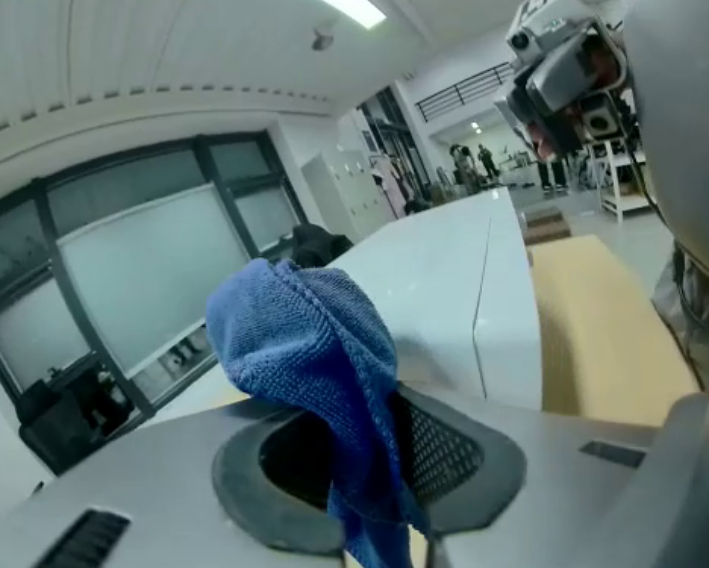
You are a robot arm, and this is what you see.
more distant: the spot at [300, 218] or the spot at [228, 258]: The spot at [300, 218]
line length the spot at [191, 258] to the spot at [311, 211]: 1.58 m
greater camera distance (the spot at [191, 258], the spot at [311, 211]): The spot at [311, 211]
